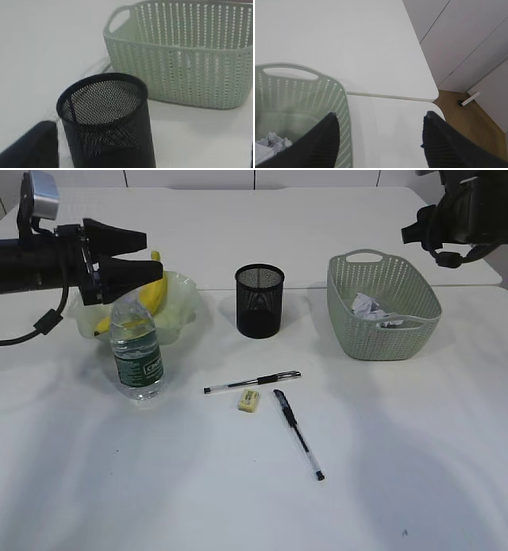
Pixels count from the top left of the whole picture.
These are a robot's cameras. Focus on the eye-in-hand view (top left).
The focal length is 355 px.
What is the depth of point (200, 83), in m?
0.433
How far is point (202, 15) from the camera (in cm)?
55.6
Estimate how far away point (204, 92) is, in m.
0.442
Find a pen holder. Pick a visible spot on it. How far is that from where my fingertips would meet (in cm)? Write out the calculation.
Where the fingertips would meet: at (156, 145), depth ≈ 12.0 cm
Pen holder: at (109, 140), depth ≈ 30.1 cm
Forward = object depth − fingertip depth = 30.1 − 12.0 = 18.1 cm
Right of the fingertips ≈ -3.6 cm
Down from the fingertips ≈ 4.3 cm
Straight-line distance = √(forward² + right² + down²) = √(18.1² + (-3.6)² + 4.3²) = 18.9 cm
